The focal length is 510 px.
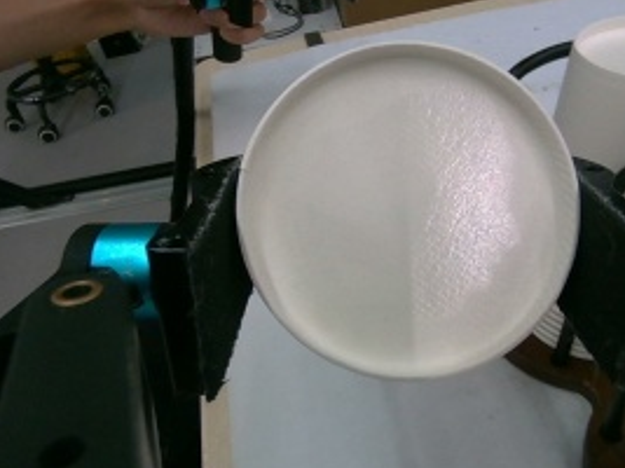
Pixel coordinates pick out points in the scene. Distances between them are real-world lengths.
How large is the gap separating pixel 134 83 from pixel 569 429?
2.232 meters

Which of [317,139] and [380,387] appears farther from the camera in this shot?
[380,387]

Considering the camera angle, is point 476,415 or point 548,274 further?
point 476,415

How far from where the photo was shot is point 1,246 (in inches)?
57.76

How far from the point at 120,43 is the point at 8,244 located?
129.5cm

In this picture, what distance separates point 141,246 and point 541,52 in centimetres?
19.1

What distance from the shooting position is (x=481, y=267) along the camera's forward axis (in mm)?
88

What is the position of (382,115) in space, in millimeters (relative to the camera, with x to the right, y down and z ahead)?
(13, -22, 93)

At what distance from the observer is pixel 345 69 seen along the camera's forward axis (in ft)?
0.307

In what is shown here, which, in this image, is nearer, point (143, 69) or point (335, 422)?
point (335, 422)

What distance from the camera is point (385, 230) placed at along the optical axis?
3.60 inches

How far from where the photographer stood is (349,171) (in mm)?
93

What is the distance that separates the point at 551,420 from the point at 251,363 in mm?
151

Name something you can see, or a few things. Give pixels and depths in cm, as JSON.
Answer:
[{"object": "single paper cup", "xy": [406, 209], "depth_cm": 9.1}]

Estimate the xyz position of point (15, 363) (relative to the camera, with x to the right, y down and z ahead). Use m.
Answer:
(-0.033, 0.015, 0.060)

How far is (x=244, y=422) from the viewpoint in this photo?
9.99 inches

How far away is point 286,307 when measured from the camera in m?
0.092

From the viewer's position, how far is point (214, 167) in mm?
101
